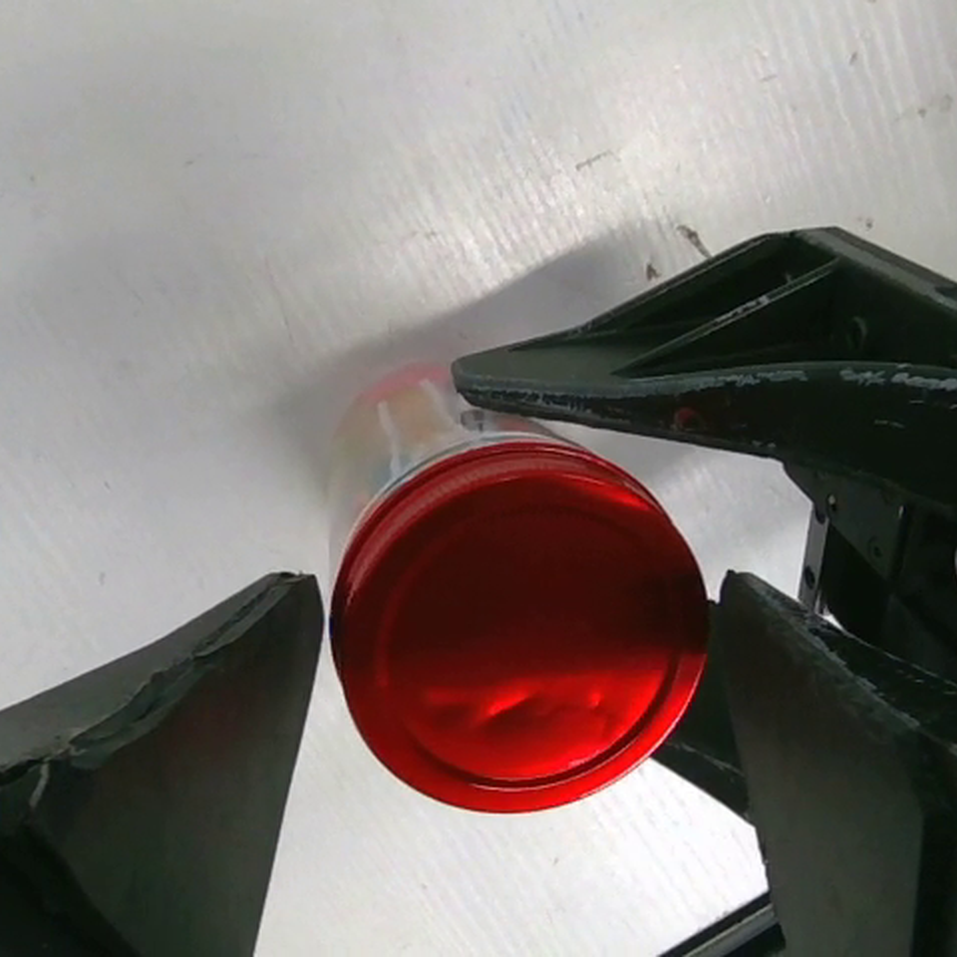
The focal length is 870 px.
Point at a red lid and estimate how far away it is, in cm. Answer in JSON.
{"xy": [521, 589], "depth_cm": 13.4}
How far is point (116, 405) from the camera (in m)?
0.234
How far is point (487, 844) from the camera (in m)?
0.296
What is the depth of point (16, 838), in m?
0.063
